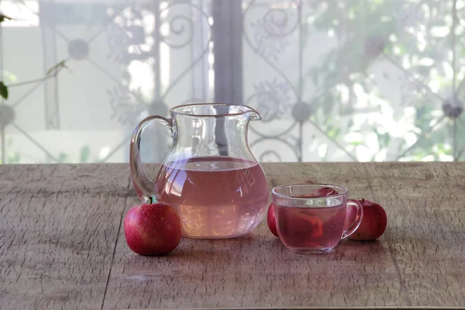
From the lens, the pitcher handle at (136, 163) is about 1.30 m away.
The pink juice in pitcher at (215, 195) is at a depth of 1.23 m.
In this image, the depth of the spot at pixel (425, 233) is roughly 1.29 m.
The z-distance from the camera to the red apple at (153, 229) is 1.21 m.
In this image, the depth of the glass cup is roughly 1.20 m.
